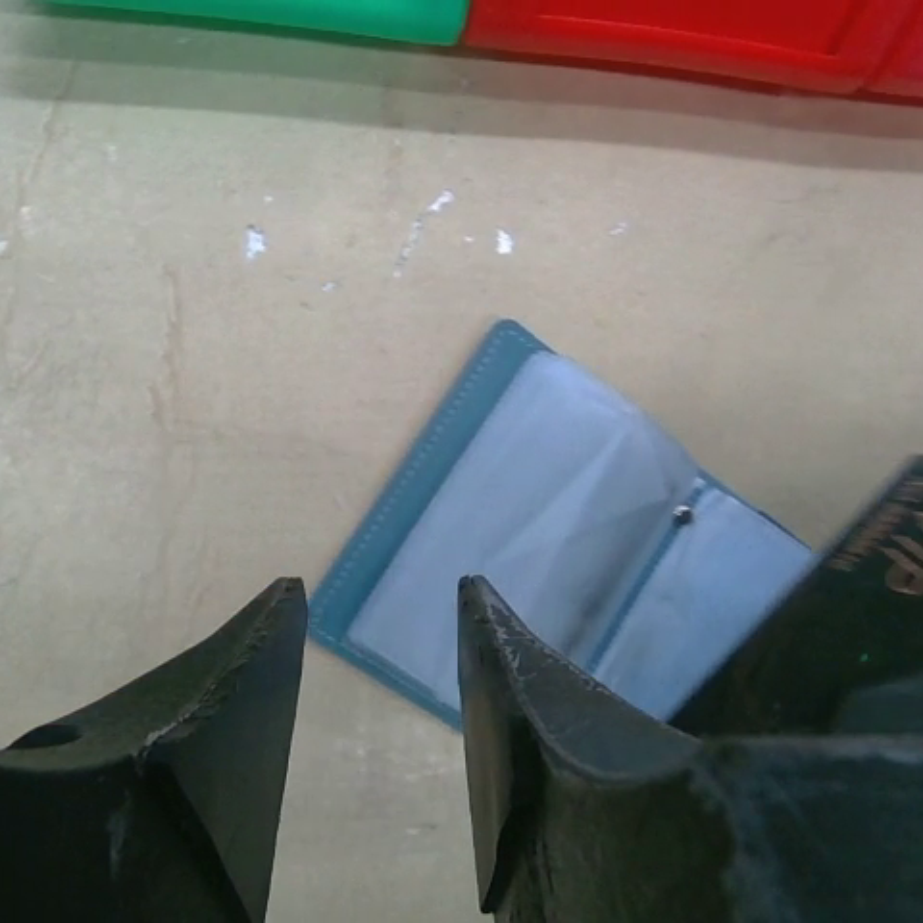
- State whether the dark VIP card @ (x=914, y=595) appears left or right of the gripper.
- That's right.
